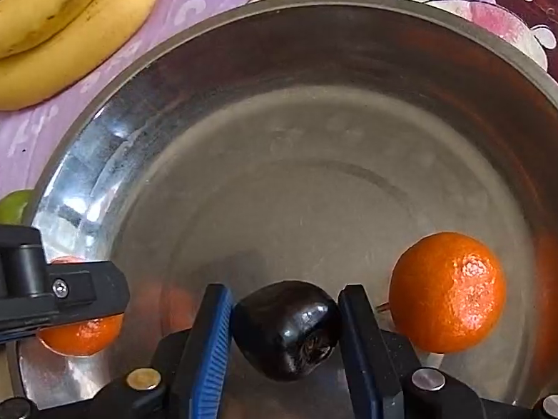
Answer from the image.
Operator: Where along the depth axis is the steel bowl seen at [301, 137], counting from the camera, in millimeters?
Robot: Around 185 mm.
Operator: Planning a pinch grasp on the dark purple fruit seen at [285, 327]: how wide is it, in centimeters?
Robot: Best guess: 2.9 cm.
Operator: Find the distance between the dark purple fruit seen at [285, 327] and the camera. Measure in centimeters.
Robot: Its depth is about 11.4 cm.
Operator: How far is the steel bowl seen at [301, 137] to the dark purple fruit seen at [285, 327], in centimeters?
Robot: Best guess: 9.2 cm.
